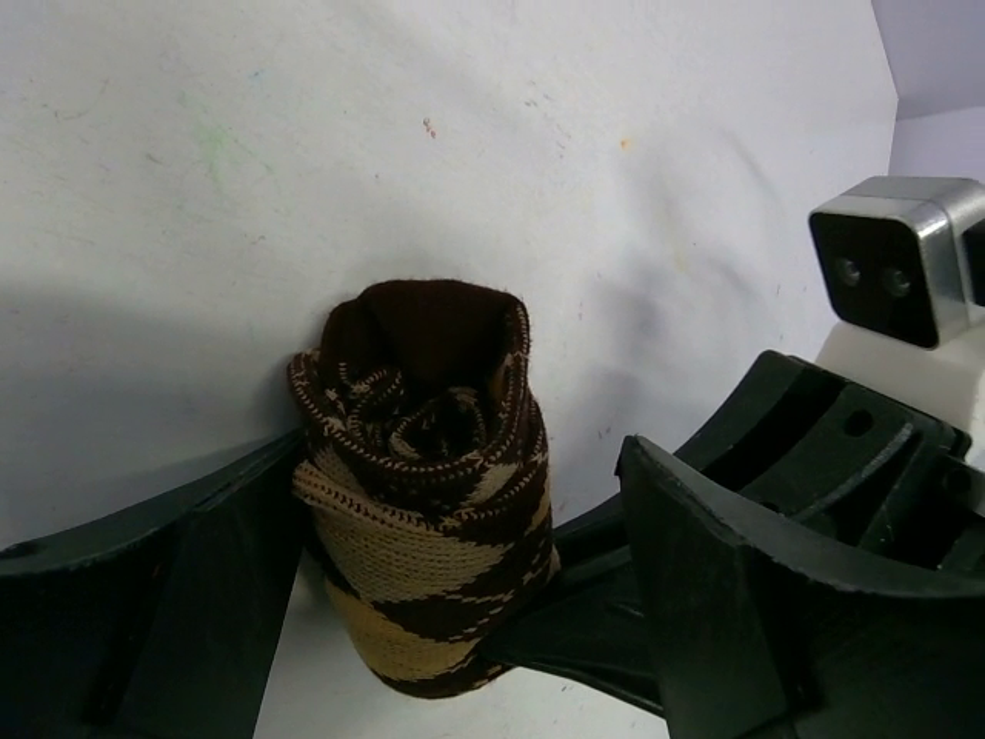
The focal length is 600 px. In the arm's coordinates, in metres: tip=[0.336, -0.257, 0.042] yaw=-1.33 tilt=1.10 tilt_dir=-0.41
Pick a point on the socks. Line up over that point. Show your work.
Socks: at (422, 508)
Going straight down, the gripper lands at: (466, 444)
Gap right in the picture ≈ -0.024 m
Gap up in the picture ≈ -0.009 m
Picture right, in the arm's axes = (cos(yaw), sin(yaw)) = (cos(-1.33), sin(-1.33)) = (0.238, -0.971)
Picture up, in the arm's axes = (-sin(yaw), cos(yaw)) = (0.971, 0.238)
Move = gap right · picture right + gap up · picture up = -0.024 · (0.238, -0.971) + (-0.009) · (0.971, 0.238) = (-0.014, 0.021) m
Goal = tip + move = (0.336, -0.257) + (-0.014, 0.021) = (0.322, -0.236) m
Length of the move = √((-0.014)² + 0.021²) = 0.025 m
Already lined up (within 0.02 m)? 0.025 ≥ 0.02, so no
